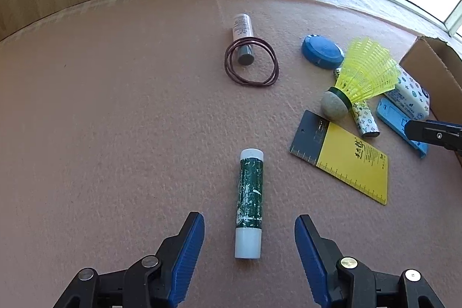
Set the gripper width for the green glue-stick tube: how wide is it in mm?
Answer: 15 mm
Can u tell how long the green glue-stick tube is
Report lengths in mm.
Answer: Maybe 70 mm.
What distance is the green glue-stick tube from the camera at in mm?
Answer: 131 mm or so.
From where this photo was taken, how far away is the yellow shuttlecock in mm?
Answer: Roughly 166 mm from the viewpoint.
